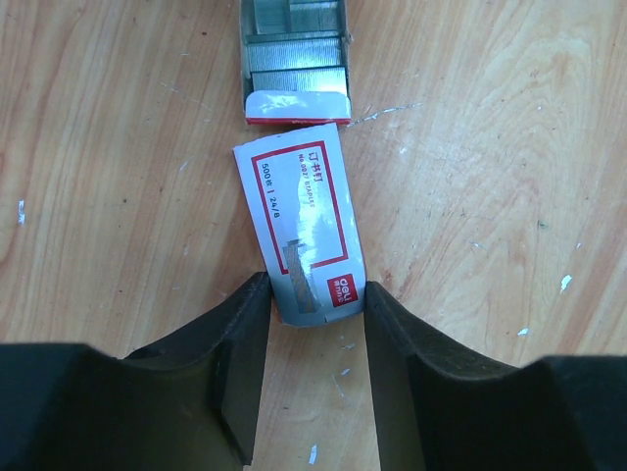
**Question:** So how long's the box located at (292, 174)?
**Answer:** 6.9cm

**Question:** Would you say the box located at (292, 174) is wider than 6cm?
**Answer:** No

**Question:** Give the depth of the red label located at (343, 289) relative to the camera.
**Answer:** 13.9cm

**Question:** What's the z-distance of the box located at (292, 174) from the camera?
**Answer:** 13.4cm

